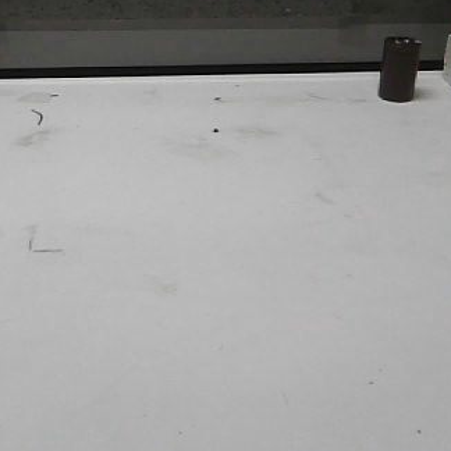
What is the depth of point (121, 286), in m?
0.37
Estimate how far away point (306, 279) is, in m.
0.38
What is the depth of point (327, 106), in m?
0.59
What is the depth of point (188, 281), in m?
0.38
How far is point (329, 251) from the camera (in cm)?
40.1
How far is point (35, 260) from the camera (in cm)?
39.4
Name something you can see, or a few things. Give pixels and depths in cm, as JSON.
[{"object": "dark brown cylindrical coupling", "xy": [398, 70], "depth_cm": 57.7}]
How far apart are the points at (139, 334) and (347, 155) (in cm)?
23.5
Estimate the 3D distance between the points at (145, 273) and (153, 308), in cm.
3.0
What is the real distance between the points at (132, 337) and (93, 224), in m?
0.11
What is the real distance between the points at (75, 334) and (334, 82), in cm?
38.6
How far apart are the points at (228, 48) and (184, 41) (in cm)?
4.4
